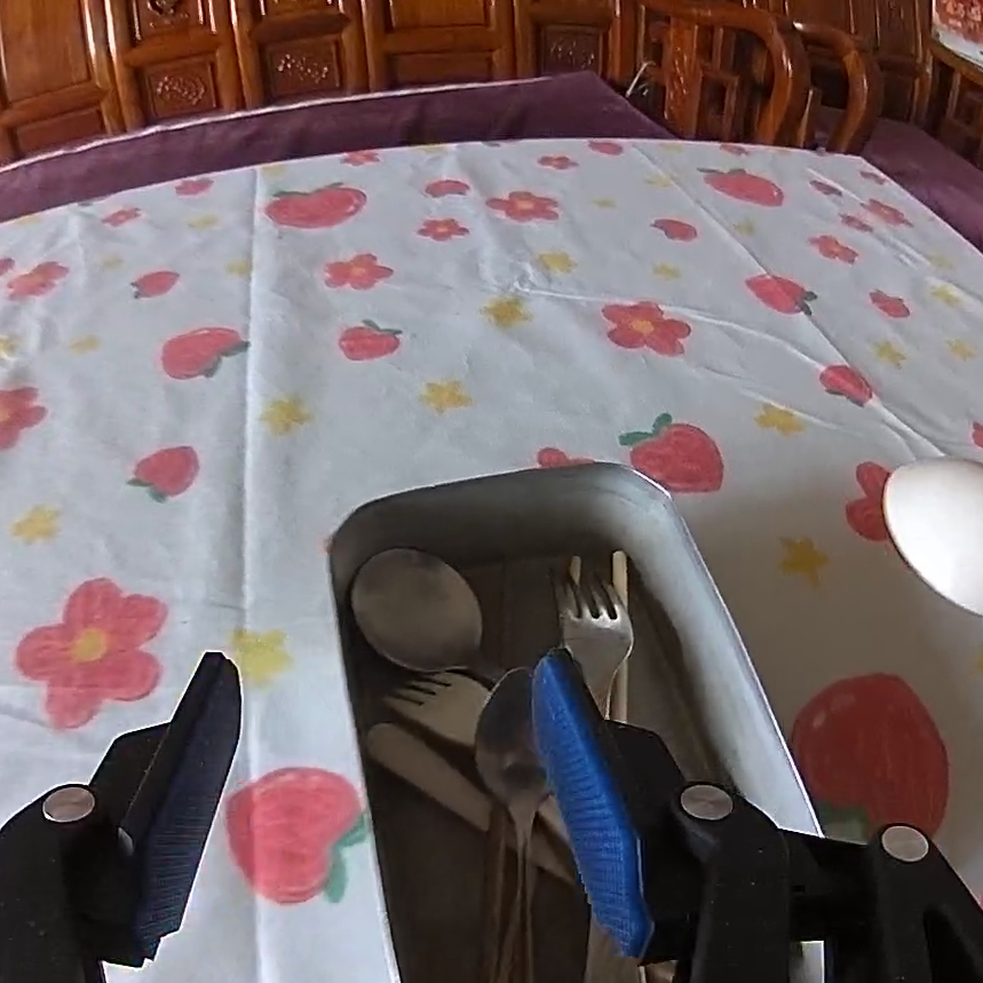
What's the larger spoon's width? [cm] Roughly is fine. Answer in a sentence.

The span of the larger spoon from edge to edge is 4 cm.

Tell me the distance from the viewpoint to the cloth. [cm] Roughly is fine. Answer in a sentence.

From where the picture was taken, the cloth is about 44 cm away.

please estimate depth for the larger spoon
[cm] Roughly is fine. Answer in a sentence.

The estimated depth of the larger spoon from the camera is 25 cm.

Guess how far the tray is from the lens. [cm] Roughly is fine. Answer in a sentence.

Along the camera's viewing axis, the tray is 20 cm out.

